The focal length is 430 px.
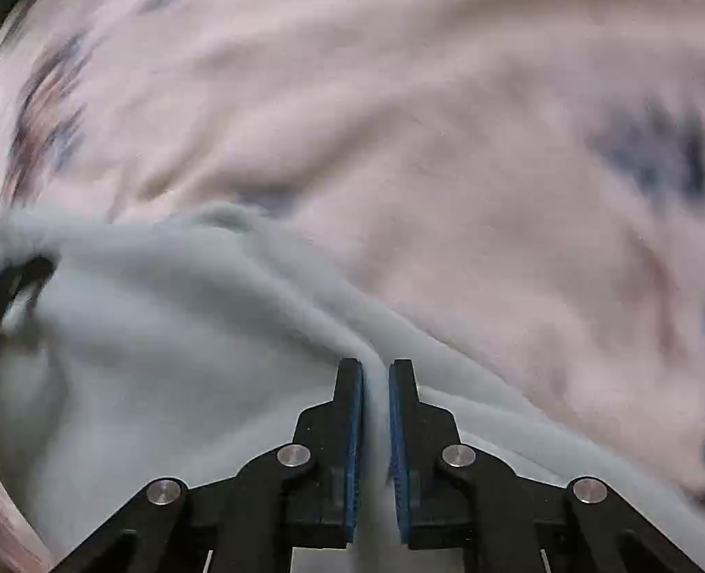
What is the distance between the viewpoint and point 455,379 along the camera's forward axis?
101 millimetres

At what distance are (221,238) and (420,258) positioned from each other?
0.202 ft

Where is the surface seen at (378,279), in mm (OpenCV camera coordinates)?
(7, -2, 113)

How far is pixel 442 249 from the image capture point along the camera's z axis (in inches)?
4.14

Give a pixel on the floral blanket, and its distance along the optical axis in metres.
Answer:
(448, 104), 0.102 metres

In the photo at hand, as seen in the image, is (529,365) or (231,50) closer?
(529,365)

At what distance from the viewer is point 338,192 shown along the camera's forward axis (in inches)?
4.64

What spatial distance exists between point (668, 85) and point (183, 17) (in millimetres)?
187

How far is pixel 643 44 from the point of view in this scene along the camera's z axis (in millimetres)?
77

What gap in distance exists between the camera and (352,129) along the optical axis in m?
0.115

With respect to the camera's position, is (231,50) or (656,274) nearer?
(656,274)

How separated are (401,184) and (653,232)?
0.065 metres

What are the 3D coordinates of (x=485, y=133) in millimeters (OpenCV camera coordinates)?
(33, -38, 98)

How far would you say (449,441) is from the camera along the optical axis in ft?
0.272

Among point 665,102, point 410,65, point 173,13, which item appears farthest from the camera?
point 173,13

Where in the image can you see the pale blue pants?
[158, 338]

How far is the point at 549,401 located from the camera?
9.5cm

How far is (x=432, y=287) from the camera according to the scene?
4.20 inches

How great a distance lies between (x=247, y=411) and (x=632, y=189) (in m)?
0.122
